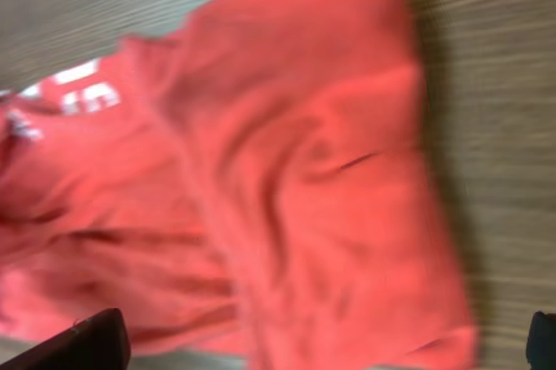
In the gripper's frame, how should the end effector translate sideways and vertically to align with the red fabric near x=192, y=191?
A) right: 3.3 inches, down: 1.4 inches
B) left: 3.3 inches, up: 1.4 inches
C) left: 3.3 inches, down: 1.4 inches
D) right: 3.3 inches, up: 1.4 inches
C)

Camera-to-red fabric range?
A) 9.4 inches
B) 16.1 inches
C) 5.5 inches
A)

